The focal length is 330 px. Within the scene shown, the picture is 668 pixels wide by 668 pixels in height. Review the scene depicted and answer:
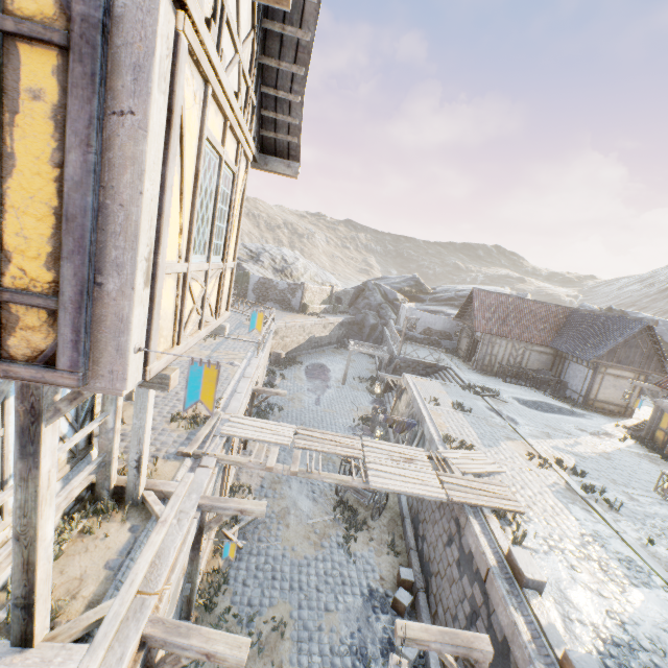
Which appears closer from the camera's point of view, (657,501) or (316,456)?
(657,501)

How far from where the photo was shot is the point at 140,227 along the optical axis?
258cm

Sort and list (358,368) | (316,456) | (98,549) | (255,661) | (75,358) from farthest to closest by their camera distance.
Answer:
(358,368) → (316,456) → (255,661) → (98,549) → (75,358)

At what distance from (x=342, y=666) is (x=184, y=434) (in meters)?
6.70

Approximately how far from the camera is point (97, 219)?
2.54m

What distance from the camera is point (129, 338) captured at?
9.02 feet

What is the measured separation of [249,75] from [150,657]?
8.21 meters

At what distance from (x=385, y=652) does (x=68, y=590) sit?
7150mm

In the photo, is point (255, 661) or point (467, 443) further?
point (467, 443)

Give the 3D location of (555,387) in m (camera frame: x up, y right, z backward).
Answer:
(-3.58, 14.78, -22.25)

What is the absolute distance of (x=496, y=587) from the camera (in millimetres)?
6551

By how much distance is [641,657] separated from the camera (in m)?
5.71

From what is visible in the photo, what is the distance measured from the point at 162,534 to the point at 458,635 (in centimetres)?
523

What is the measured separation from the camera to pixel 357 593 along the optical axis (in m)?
9.36

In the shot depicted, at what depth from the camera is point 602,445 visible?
50.0ft

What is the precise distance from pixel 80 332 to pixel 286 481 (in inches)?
485

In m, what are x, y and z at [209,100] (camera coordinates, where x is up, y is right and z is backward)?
(2.38, -1.27, -3.41)

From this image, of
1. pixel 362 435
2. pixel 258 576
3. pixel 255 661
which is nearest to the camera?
pixel 255 661

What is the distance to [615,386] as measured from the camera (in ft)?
67.3

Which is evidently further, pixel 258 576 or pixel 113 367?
pixel 258 576

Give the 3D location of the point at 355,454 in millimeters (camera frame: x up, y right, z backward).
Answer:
(-3480, 618, -9641)

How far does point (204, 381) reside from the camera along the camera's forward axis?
2992 mm

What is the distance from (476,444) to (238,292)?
28.2 meters
